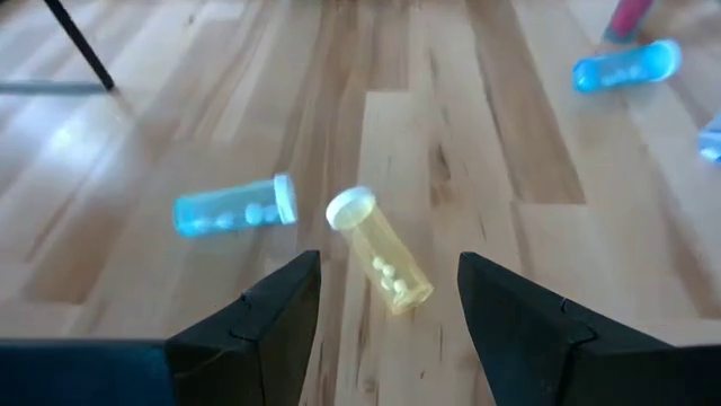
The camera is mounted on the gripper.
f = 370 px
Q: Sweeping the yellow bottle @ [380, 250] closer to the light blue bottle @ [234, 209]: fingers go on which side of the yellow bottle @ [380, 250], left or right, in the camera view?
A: right
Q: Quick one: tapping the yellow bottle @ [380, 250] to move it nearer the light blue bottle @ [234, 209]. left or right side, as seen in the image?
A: right
